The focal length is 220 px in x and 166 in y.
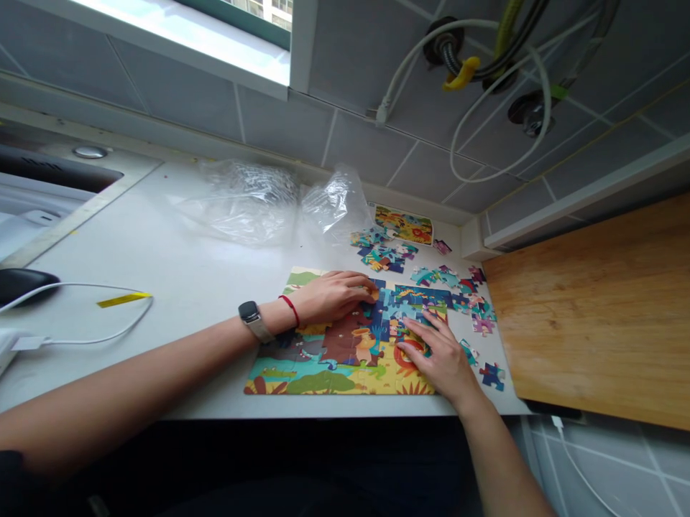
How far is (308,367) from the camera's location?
0.338 m

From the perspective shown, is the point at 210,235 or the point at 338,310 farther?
the point at 210,235

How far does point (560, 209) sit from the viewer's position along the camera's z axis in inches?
12.91

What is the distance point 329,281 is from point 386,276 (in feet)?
0.454

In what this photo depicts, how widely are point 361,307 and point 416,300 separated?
116 millimetres

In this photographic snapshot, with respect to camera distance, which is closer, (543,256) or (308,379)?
(308,379)

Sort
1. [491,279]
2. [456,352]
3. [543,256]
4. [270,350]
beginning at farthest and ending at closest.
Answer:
[491,279] > [543,256] > [270,350] > [456,352]

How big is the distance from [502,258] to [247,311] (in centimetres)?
52.7

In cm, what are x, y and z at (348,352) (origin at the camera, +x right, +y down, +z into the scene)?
(0.9, 19.1, 35.5)

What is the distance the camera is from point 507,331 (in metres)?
0.407

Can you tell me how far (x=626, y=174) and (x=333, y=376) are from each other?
0.564 meters

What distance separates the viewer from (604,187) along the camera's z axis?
269mm

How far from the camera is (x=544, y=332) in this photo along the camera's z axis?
34.8 centimetres

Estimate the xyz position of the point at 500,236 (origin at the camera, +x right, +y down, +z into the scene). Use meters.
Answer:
(0.340, -0.062, 0.436)

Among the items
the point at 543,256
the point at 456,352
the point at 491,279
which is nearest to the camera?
the point at 456,352

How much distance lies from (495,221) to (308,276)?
1.486 ft

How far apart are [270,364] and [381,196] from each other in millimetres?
486

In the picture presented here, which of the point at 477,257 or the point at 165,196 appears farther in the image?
the point at 477,257

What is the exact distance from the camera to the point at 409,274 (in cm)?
46.1

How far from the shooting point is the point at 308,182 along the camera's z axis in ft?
1.572

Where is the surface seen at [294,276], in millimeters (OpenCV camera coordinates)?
(-83, 41, 404)

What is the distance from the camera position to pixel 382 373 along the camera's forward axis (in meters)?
0.349

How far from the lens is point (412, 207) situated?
0.556m
